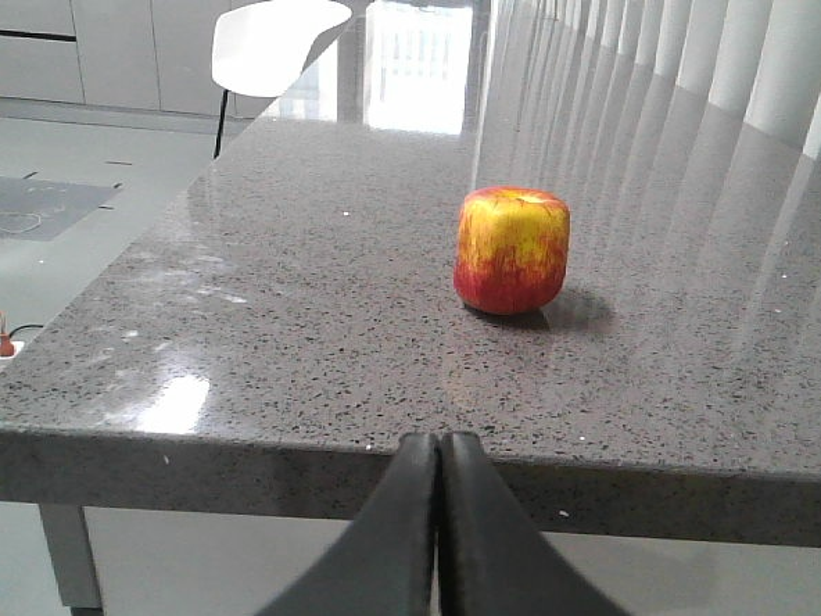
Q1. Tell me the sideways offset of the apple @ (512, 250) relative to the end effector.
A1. Right: 0.041 m

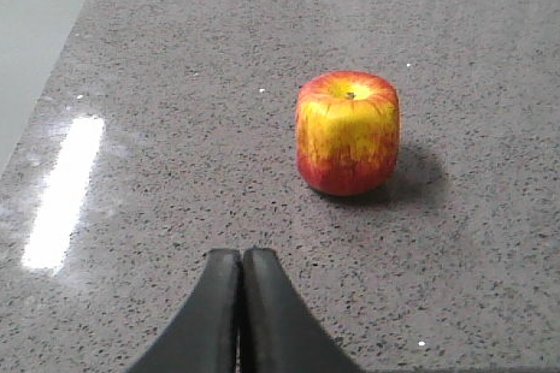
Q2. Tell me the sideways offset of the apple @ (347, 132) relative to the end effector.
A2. Right: 0.063 m

